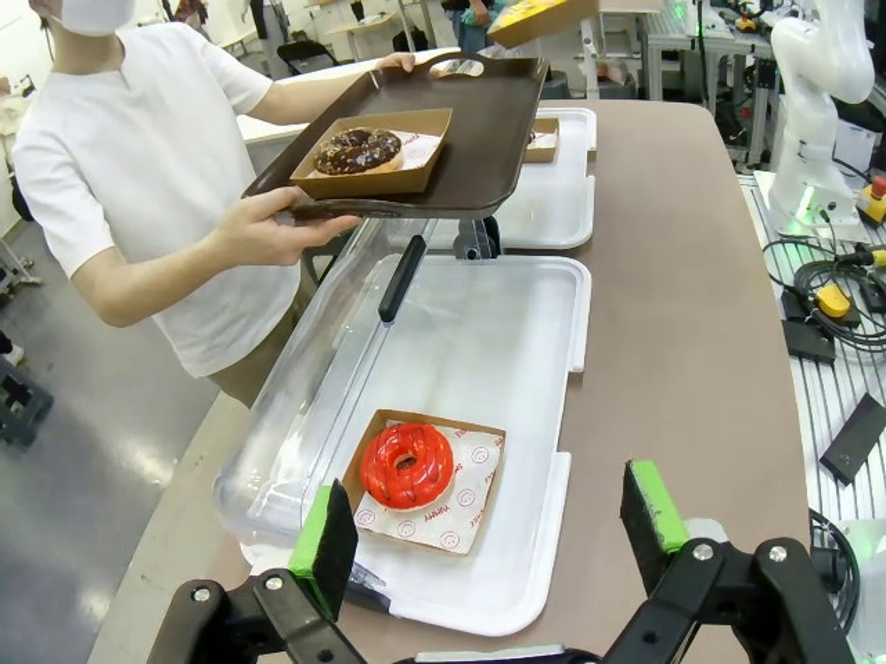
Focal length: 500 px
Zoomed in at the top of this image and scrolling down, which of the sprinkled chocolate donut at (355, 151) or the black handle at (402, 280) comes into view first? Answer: The sprinkled chocolate donut.
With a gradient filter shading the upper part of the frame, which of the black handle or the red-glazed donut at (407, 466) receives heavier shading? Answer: The black handle.
